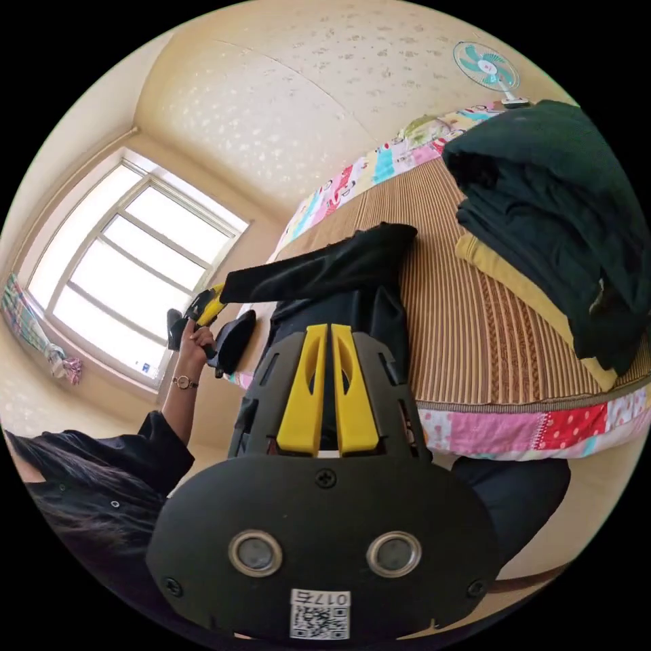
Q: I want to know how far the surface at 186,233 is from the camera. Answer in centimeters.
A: Around 135.8 centimeters.
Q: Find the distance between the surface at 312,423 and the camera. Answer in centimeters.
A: Around 6.5 centimeters.
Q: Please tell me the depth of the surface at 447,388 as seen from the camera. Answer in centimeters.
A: Around 19.3 centimeters.
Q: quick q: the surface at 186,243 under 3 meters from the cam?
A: Yes.
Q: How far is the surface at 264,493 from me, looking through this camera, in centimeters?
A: Around 4.0 centimeters.
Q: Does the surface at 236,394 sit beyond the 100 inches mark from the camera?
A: No.
